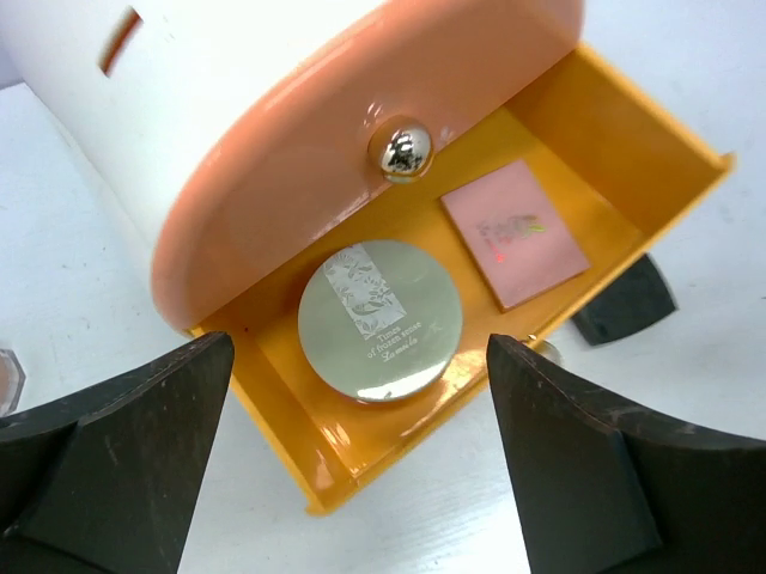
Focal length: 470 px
### Does the extended centerline of the gripper come within 5 cm of the pink flat palette @ (515, 233)? Answer yes or no.
no

### Quick sanity check: is the silver-white round compact @ (378, 318) closer than 4 cm to the end effector tips? Answer yes or no.
no

### Is the silver knob @ (403, 151) leftwards compared to the claw? Answer yes or no.
no

